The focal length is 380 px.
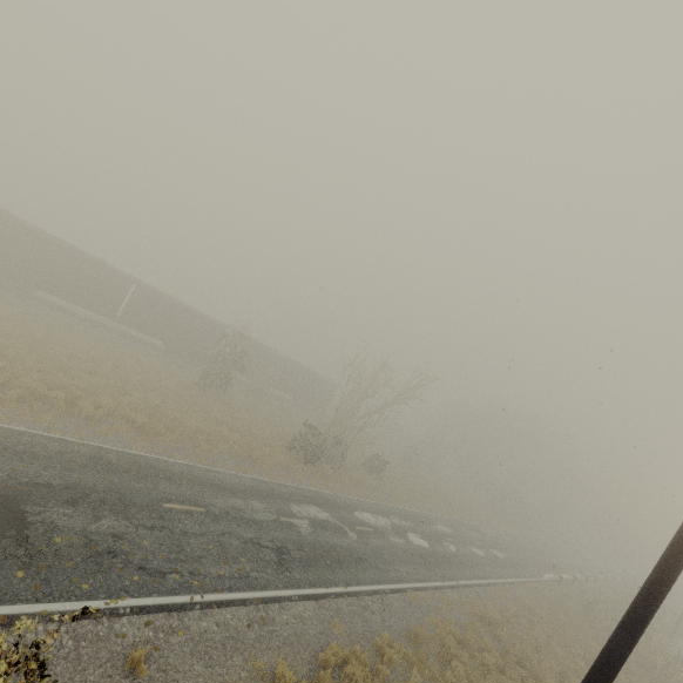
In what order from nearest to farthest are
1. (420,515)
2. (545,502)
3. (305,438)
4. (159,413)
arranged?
1. (159,413)
2. (305,438)
3. (420,515)
4. (545,502)

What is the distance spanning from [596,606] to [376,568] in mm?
21262

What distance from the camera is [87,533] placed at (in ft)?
29.0

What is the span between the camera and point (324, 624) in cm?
1069

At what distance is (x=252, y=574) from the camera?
10817mm

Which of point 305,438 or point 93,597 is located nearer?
point 93,597

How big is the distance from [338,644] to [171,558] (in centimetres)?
522

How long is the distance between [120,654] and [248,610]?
346cm

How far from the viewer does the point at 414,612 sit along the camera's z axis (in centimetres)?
1420

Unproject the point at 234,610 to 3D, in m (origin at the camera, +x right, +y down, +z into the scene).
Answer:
(-2.75, 6.90, 9.27)

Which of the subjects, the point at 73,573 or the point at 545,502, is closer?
the point at 73,573

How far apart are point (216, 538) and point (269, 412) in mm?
23992

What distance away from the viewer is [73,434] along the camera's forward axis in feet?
43.4

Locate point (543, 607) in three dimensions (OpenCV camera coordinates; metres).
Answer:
(12.02, 15.90, 22.32)

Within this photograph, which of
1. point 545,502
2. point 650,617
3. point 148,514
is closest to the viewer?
point 650,617

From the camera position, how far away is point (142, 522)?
1027cm

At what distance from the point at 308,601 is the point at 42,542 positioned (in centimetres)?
739

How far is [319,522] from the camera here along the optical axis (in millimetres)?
16739

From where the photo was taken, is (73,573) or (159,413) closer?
(73,573)
